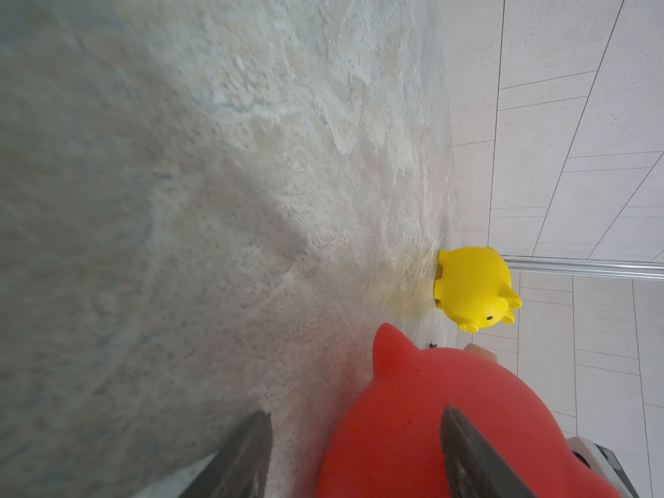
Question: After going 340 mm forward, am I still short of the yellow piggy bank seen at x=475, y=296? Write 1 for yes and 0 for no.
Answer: 0

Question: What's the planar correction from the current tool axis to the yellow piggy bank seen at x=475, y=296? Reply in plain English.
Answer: In the gripper's frame, pointing the fingers straight at the yellow piggy bank seen at x=475, y=296 calls for a shift of 158 mm right and 119 mm down.

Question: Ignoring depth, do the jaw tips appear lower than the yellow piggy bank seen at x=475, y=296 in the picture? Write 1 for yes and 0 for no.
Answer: 1.

